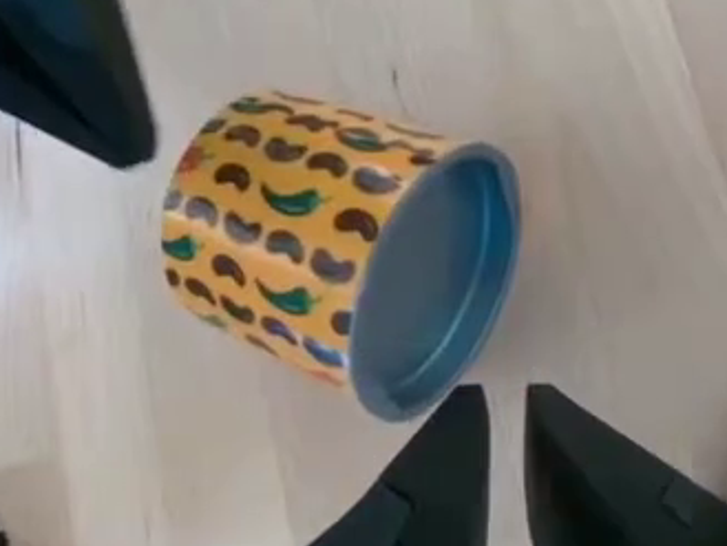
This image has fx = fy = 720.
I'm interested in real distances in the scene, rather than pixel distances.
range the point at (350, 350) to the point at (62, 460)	183 mm
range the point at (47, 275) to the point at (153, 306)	61 mm
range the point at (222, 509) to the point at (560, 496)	166 mm
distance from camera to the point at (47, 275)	291 mm
